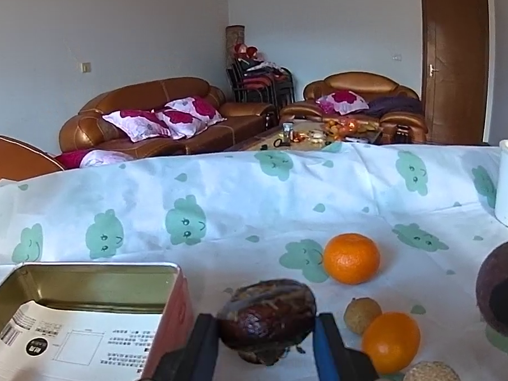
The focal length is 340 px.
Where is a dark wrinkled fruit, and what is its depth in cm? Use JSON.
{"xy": [267, 317], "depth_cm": 11.2}
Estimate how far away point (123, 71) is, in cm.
267.8
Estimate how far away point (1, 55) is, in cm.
157.3
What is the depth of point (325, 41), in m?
3.733
